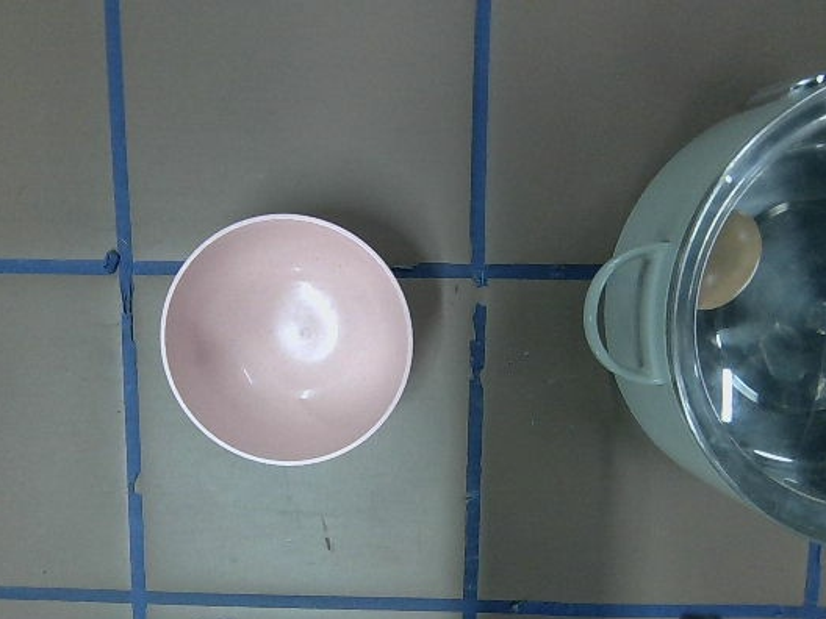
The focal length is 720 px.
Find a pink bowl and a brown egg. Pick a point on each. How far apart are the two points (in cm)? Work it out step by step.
Pink bowl: at (288, 327), depth ≈ 48.4 cm
Brown egg: at (737, 249), depth ≈ 40.4 cm
Offset across the image ≈ 26.6 cm
Depth offset = 48.4 - 40.4 = 8.0 cm
Straight-line distance = √(offset across the image² + depth offset²) = √(26.6² + 8.0²) = 27.8 cm
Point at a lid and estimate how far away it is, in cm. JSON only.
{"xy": [782, 274], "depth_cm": 43.8}
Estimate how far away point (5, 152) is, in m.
0.48
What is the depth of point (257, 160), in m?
0.48
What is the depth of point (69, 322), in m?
0.50
